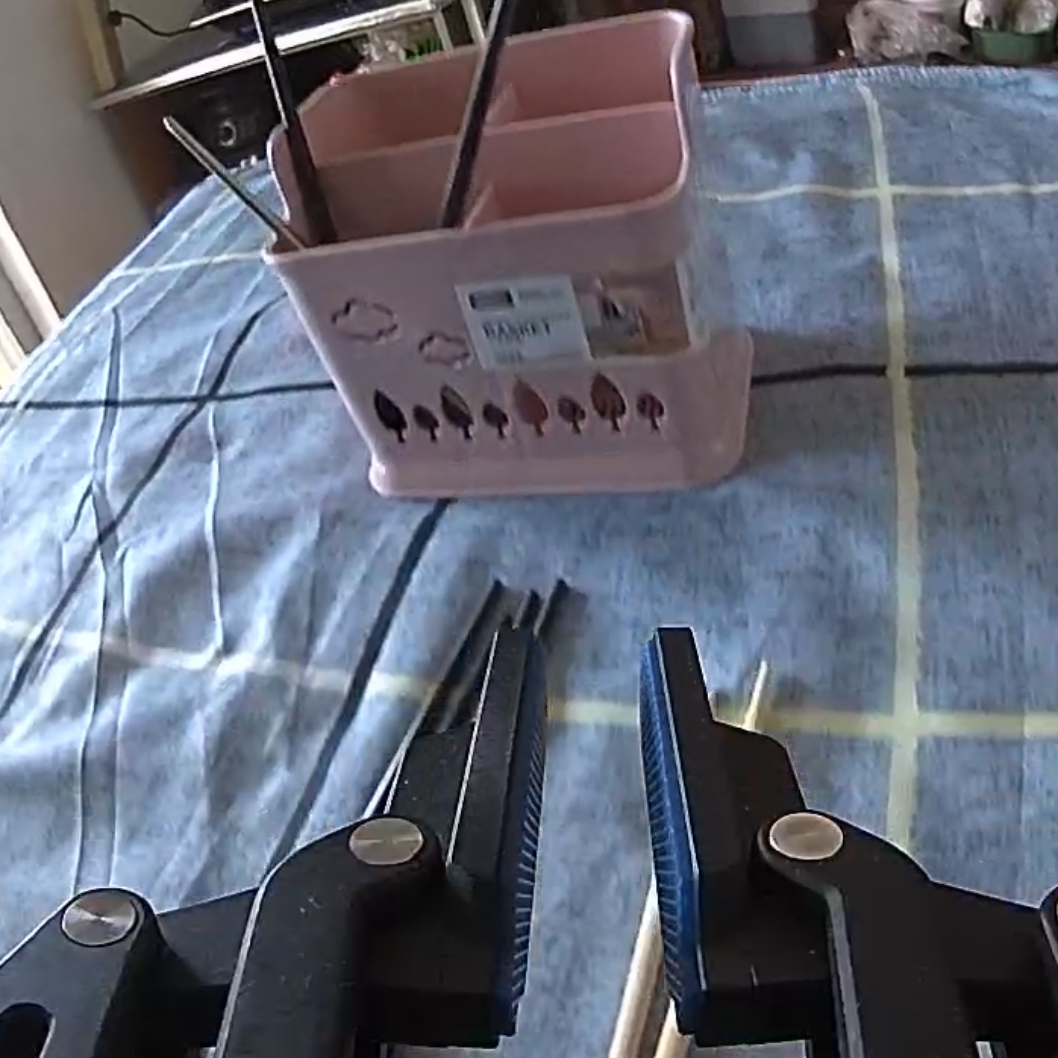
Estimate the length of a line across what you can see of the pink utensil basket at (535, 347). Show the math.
True span ≈ 17.5 cm
Opposite edges: (461, 50), (545, 492)
Span in pixels = √((545 - 461)² + (492 - 50)²) = 450 px
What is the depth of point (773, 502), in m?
0.31
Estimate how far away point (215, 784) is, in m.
0.27
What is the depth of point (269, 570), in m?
0.34
